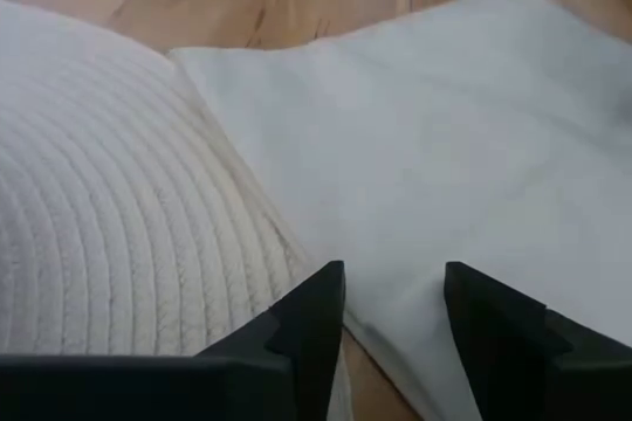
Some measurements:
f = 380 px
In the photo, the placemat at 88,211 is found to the left of the gripper.
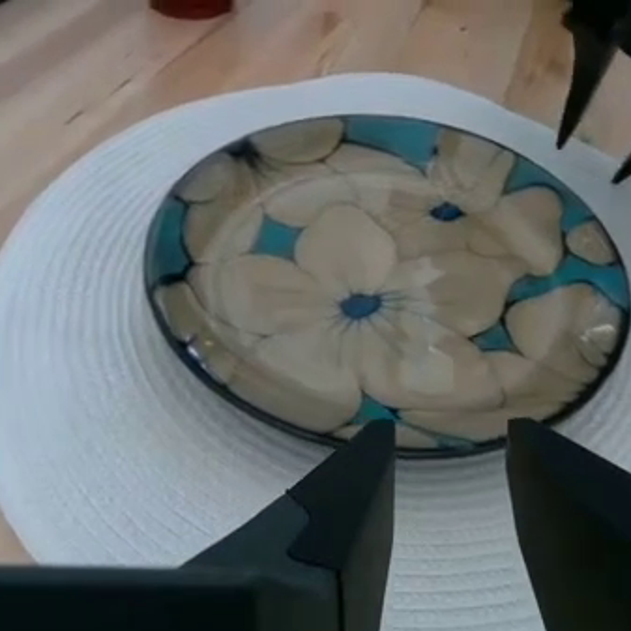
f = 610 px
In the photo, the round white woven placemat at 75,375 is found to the left of the gripper.
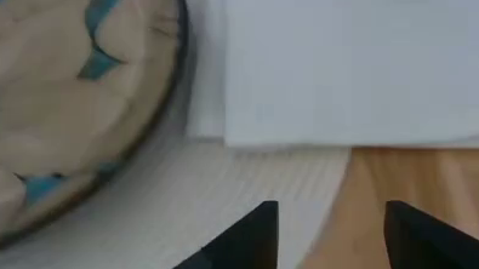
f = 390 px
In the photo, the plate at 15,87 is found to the left of the gripper.
